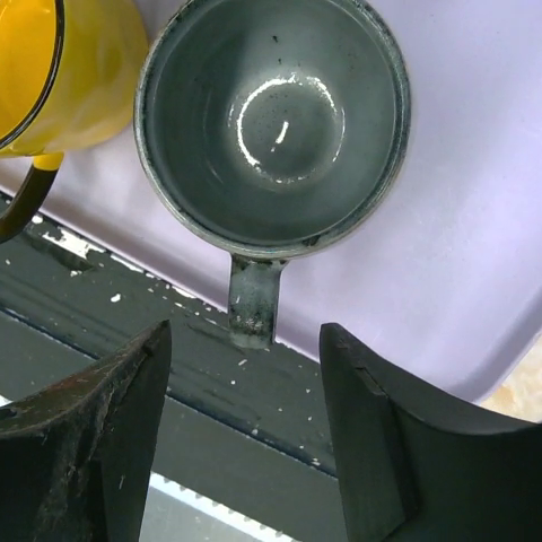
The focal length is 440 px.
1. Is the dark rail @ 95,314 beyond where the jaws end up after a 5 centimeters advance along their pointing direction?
yep
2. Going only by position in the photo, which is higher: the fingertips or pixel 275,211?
Pixel 275,211 is higher in the photo.
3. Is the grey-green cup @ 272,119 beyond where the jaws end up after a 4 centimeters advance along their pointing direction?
yep
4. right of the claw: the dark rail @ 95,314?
nope
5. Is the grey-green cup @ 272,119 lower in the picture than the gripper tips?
Nope.
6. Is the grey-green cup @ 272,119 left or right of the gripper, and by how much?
Should be 1.1 centimeters right.
